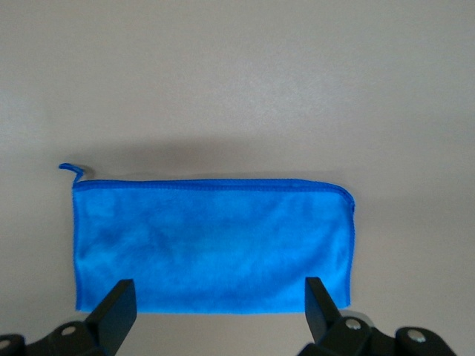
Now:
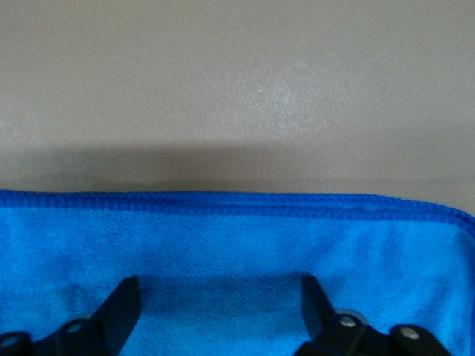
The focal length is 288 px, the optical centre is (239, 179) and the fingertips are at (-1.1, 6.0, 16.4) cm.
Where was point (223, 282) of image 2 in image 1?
[223, 223]
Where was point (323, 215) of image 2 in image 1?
[271, 189]
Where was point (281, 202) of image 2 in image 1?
[251, 183]
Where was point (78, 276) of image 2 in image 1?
[153, 221]
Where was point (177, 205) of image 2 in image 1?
[200, 186]
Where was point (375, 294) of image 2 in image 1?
[299, 229]
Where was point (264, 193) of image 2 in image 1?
[242, 178]
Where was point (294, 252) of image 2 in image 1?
[258, 208]
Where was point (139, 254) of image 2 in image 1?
[182, 210]
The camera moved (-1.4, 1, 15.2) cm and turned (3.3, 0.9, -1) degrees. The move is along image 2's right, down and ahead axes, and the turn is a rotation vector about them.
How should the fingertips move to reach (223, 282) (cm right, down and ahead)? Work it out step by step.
Match in image 1: (223, 223)
Lens distortion: small
With the camera's turn undone = (223, 223) rotated by (-3.3, -0.9, 1) degrees = (217, 240)
Shift in y = 240 - 282 = -42 px
Pixels from centre = 240 - 179 = 61 px
Depth = (focal length * move down - pixels from centre * move ahead) / shift = (288 * 1 - 61 * 15.2) / (-42) = (288 - 927.2) / (-42) = -639.2 / (-42) = 15.2 cm
Right of the camera = (x - centre x) * depth / focal length = (223 - 239) * 15.2 / 288 = -0.8 cm
Down from the camera = (y - centre y) * depth / focal length = (282 - 179) * 15.2 / 288 = 5.4 cm
From the fingertips = (right, down, depth) - fingertips = (-0.8, 5.4, 15.2) - (-1.1, 6.0, 16.4) = (0.3, -0.6, -1.2) cm
Between the fingers? yes
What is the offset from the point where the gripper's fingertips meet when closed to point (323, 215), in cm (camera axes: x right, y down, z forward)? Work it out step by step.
Match in image 1: (271, 189)
Lens distortion: small
With the camera's turn undone = (271, 189) rotated by (-3.3, -0.9, 1) degrees = (266, 206)
Shift in x = 266 - 323 = -57 px
Pixels from centre = 266 - 239 = 27 px
Depth = (focal length * move right - pixels from centre * move ahead) / shift = (288 * (-1.4) - 27 * 15.2) / (-57) = (-403.2 - 410.4) / (-57) = -813.6 / (-57) = 14.3 cm
Right of the camera = (x - centre x) * depth / focal length = (323 - 239) * 14.3 / 288 = 4.2 cm
Down from the camera = (y - centre y) * depth / focal length = (215 - 179) * 14.3 / 288 = 1.8 cm
From the fingertips = (right, down, depth) - fingertips = (4.2, 1.8, 14.3) - (-1.1, 6.0, 16.4) = (5.3, -4.2, -2.1) cm
Between the fingers? no
